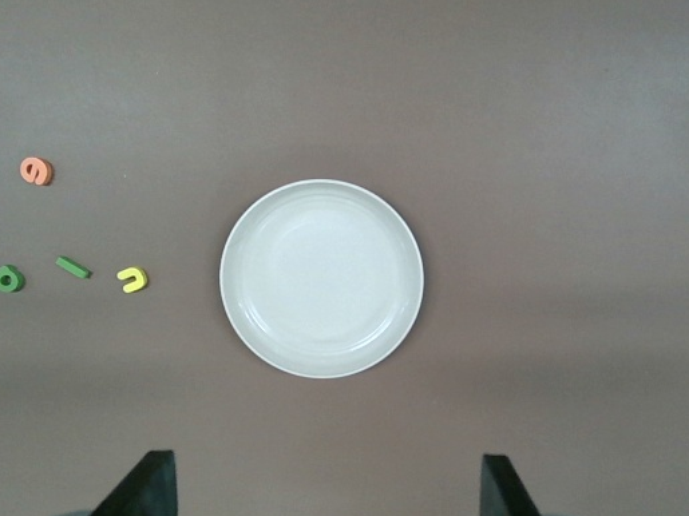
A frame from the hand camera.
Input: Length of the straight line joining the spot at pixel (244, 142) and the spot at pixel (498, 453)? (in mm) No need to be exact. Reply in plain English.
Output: Approximately 424 mm.
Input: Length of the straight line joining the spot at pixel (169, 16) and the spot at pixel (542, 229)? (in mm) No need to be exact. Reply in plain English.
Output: Approximately 415 mm.
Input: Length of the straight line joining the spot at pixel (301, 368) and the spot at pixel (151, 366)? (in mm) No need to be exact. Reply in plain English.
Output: Approximately 160 mm.
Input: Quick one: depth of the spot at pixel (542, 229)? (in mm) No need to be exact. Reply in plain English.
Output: It's about 517 mm away.
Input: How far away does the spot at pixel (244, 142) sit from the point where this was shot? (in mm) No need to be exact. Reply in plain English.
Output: Somewhere near 513 mm.
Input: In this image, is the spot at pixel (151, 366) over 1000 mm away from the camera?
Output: no
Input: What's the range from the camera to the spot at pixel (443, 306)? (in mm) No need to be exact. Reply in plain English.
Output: That's 530 mm.
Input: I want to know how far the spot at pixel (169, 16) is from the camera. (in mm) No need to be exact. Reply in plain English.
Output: Close to 499 mm.
